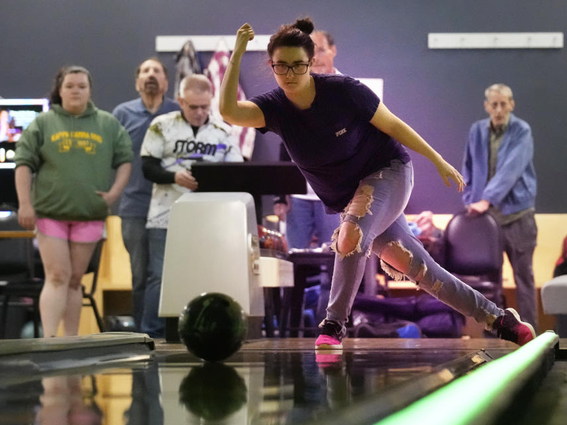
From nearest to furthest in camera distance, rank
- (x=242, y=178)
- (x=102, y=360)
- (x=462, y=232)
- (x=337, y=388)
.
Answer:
(x=337, y=388), (x=102, y=360), (x=242, y=178), (x=462, y=232)

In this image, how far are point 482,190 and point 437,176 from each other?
11.1 ft

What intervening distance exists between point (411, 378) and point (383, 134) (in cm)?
284

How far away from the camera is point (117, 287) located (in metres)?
14.3

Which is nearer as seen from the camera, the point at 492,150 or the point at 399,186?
the point at 399,186

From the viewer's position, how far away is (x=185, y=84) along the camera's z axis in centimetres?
935

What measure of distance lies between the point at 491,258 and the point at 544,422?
7.82 meters

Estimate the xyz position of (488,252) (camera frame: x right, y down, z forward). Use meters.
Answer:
(1.32, 0.26, 10.90)

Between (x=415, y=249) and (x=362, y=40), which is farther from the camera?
(x=362, y=40)

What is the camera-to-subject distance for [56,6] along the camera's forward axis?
631 inches

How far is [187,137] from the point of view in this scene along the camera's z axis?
9444mm

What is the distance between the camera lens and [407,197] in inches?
241

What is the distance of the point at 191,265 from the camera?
7577 millimetres

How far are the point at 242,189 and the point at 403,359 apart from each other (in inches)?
146

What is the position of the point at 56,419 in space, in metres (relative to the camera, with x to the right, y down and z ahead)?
(-0.31, 0.28, 2.32)

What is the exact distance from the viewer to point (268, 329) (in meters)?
9.11

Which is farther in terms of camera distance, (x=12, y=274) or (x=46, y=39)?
(x=46, y=39)

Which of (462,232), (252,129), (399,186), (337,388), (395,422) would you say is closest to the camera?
(395,422)

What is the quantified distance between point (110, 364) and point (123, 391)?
4.25ft

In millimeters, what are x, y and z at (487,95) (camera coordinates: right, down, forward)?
(1411, -806, 11685)

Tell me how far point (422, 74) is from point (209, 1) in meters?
2.11

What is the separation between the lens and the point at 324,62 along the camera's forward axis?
893 cm

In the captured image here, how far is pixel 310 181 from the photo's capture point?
242 inches
